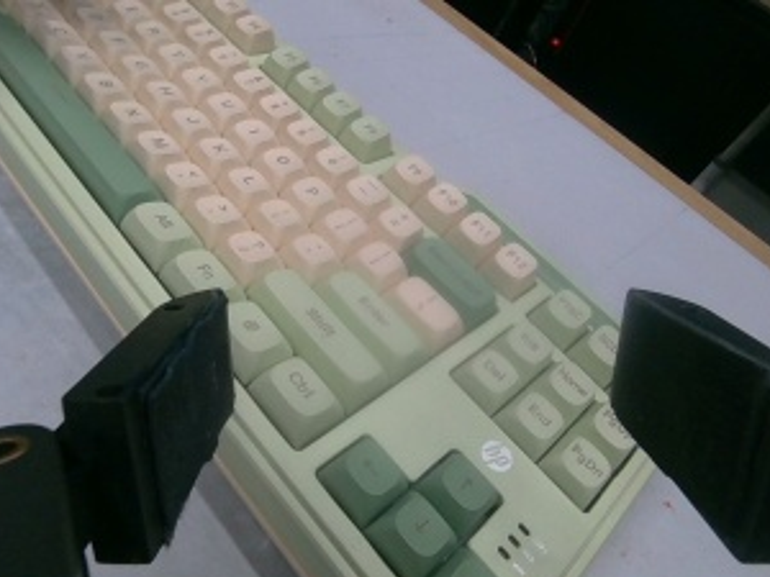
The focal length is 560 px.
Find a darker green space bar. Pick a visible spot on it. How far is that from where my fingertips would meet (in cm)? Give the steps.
Where the fingertips would meet: at (422, 340), depth: about 11.2 cm
Darker green space bar: at (116, 183), depth: about 17.9 cm
Ahead = object depth - fingertip depth = 17.9 - 11.2 = 6.7 cm
Right of the fingertips: about -9.3 cm
Down from the fingertips: about -4.7 cm
Total distance = sqrt(ahead^2 + right^2 + down^2) = sqrt(6.7^2 + (-9.3)^2 + (-4.7)^2) = 12.4 cm
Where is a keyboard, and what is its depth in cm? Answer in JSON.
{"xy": [435, 465], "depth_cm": 15.8}
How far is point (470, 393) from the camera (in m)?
0.178
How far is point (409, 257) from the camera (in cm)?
20.1
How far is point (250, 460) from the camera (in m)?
0.144
